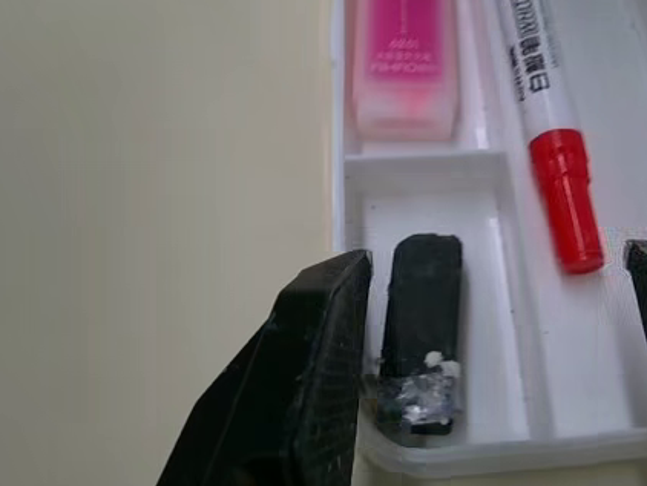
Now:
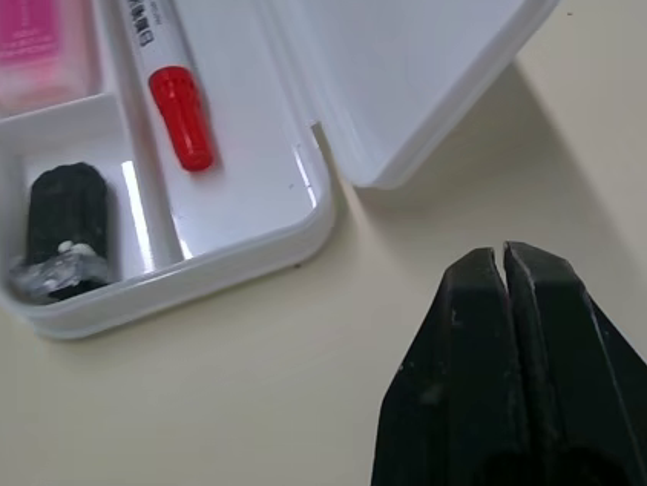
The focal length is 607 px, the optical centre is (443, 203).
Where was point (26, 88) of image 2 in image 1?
[393, 114]
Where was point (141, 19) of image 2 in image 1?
[535, 55]
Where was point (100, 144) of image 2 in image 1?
[461, 206]
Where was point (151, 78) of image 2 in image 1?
[537, 139]
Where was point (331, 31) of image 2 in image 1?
out of view
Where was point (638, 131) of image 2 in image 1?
out of view
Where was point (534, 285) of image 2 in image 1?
on the gripper
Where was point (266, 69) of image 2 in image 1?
out of view
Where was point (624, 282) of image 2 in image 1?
out of view
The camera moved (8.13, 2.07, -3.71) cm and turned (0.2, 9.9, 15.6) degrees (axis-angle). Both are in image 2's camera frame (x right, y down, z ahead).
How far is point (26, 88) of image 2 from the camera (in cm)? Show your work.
In image 1: (393, 114)
Lens distortion: too large to triangulate
Estimated depth ≈ 17.5 cm
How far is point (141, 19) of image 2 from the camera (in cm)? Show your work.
In image 1: (535, 55)
Lens distortion: small
Without the rotation = (535, 55) rotated by (-0.2, -9.9, -15.6) degrees = (388, 53)
Shift in x = 388 − 141 = 247 px
Pixels from centre = 388 − 443 = -55 px
Depth = (focal length × move right − pixels from centre × move ahead) ÷ shift = (607 × 8.13 − (-55) × (-3.71)) ÷ 247 = (4934.91 − 204.05) ÷ 247 = 4730.86 ÷ 247 = 19.2 cm
